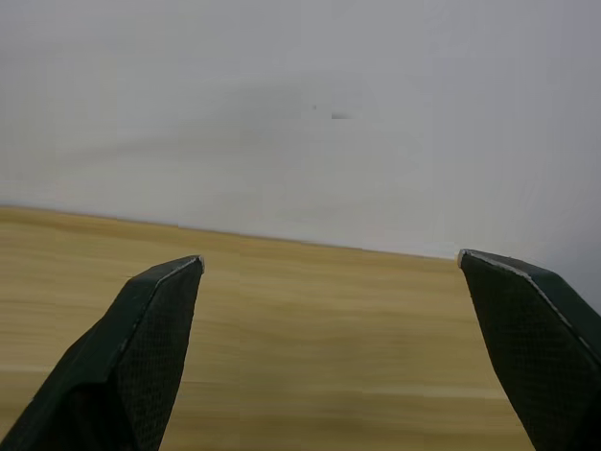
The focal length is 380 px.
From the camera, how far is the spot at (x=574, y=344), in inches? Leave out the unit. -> 2.4
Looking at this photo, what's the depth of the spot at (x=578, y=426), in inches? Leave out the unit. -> 2.4
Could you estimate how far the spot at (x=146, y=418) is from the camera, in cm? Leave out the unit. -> 6.6
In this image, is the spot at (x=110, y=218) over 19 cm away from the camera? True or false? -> True.
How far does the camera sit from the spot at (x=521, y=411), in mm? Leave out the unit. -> 74
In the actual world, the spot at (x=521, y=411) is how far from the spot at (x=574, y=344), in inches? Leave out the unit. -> 0.9
